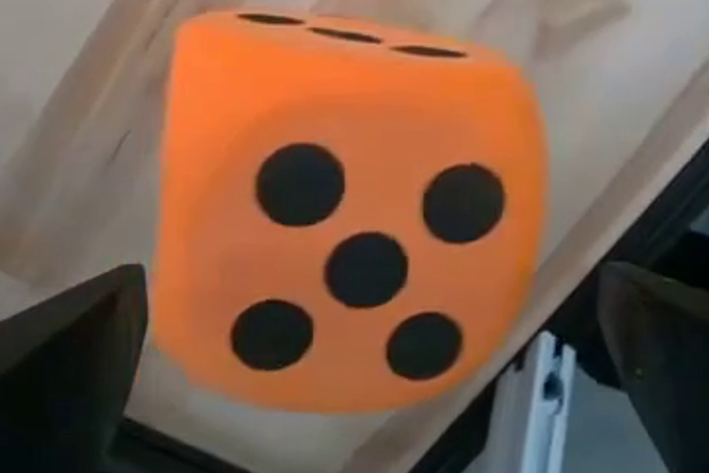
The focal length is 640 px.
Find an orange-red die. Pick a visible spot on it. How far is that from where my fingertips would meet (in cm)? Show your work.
Where the fingertips would meet: at (377, 286), depth ≈ 11.0 cm
Orange-red die: at (355, 168), depth ≈ 11.9 cm
Forward = object depth − fingertip depth = 11.9 − 11.0 = 0.9 cm
Right of the fingertips ≈ -0.3 cm
Down from the fingertips ≈ -2.0 cm
Total distance = √(forward² + right² + down²) = √(0.9² + (-0.3)² + (-2.0)²) = 2.2 cm
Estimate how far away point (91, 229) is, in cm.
19.9
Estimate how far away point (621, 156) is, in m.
0.219
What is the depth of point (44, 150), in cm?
18.9
